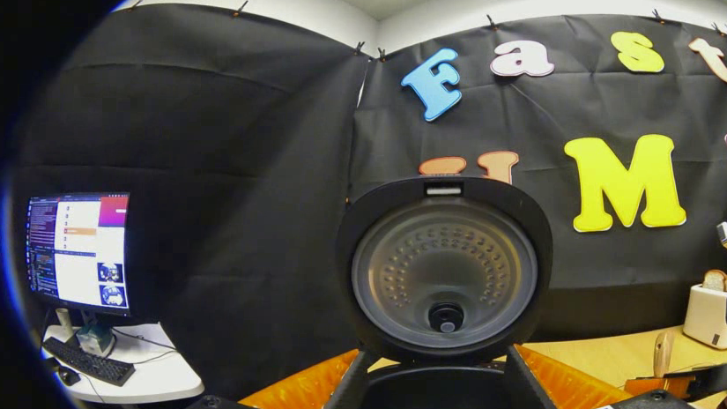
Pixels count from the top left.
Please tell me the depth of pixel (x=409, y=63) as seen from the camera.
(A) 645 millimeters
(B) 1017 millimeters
(B)
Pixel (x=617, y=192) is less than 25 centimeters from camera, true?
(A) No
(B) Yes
(A)
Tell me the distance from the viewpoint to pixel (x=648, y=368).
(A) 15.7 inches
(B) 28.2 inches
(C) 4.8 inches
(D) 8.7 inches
(D)
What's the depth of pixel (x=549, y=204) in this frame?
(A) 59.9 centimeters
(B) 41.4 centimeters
(A)
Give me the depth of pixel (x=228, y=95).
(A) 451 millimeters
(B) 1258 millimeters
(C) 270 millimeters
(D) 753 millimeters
(D)
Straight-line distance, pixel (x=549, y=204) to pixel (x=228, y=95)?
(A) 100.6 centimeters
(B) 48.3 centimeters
(A)
